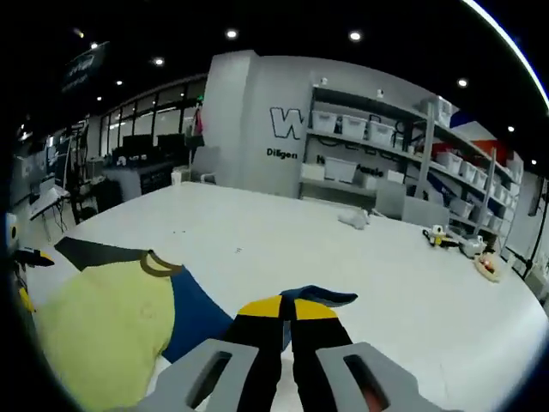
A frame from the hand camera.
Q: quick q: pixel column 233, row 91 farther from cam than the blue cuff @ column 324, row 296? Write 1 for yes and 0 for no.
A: 1
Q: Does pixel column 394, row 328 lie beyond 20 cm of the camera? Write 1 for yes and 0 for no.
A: 1
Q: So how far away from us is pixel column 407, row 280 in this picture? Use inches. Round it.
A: I'd estimate 17 in.
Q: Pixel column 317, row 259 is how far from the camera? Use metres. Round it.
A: 0.49 m or so.
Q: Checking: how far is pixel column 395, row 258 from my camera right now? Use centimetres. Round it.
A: About 53 cm from the camera.
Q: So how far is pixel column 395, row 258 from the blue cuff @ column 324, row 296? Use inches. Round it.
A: Approximately 21 in.
